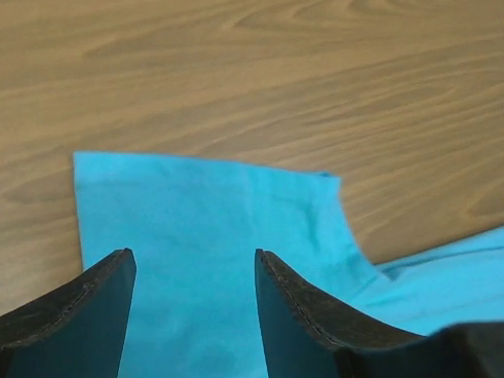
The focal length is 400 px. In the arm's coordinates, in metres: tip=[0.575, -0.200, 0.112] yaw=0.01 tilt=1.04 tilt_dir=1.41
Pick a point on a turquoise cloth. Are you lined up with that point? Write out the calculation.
Turquoise cloth: at (193, 218)
Spot straight below the gripper: (157, 261)
Gap right in the picture ≈ 0.021 m
Gap up in the picture ≈ 0.026 m
Picture right, in the arm's axes = (cos(yaw), sin(yaw)) = (cos(0.01), sin(0.01)) = (1.000, 0.010)
Picture up, in the arm's axes = (-sin(yaw), cos(yaw)) = (-0.010, 1.000)
Move = gap right × picture right + gap up × picture up = 0.021 × (1.000, 0.010) + 0.026 × (-0.010, 1.000) = (0.021, 0.026) m
New position = tip + move = (0.575, -0.200) + (0.021, 0.026) = (0.596, -0.174) m
Distance to move = √(0.021² + 0.026²) = 0.033 m
Lined up (within 0.02 m)? 0.033 ≥ 0.02, so no
